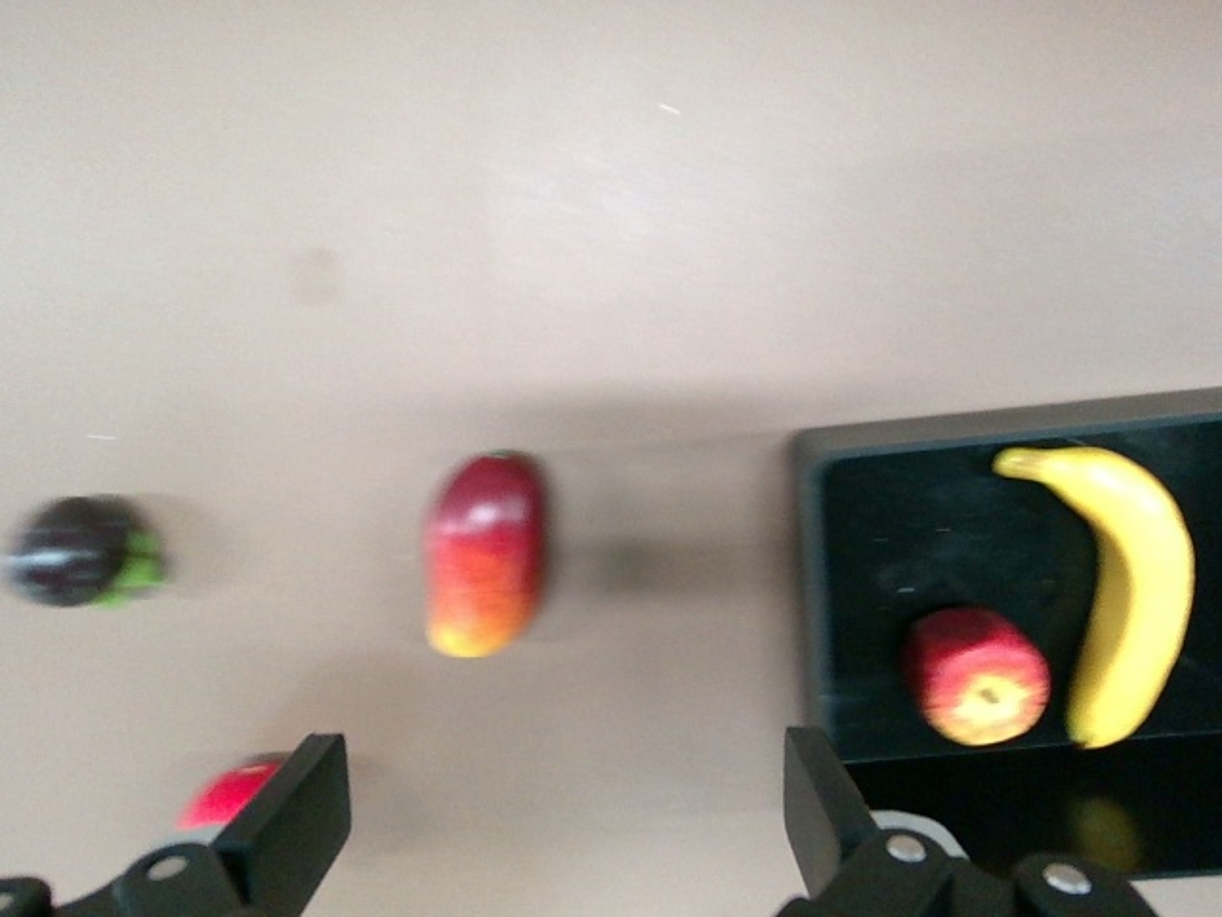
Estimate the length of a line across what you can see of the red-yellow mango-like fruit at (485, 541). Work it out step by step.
Real size ≈ 11.5 cm
Edges: (485, 455), (485, 656)
Size in pixels = 656 - 455 = 201 px
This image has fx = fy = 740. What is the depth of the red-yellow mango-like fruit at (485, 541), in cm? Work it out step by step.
Depth = focal length · real size / size in pixels = 740 · 11.5 / 201 = 42.3 cm
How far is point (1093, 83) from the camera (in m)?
0.383
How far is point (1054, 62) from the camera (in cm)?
38.1
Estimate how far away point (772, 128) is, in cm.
39.2
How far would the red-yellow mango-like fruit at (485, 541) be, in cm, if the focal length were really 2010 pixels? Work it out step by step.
Depth = focal length · real size / size in pixels = 2010 · 11.5 / 201 = 115.0 cm
